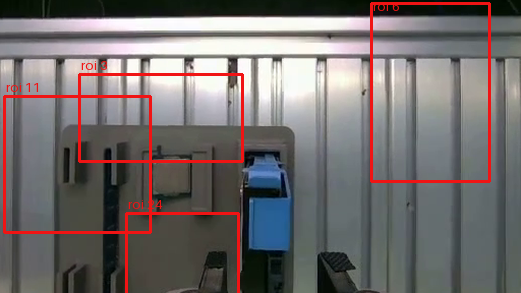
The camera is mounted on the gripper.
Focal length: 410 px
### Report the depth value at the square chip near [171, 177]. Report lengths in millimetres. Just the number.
347

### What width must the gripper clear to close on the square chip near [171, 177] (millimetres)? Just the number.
33

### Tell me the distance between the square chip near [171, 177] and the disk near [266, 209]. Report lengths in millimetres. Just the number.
163

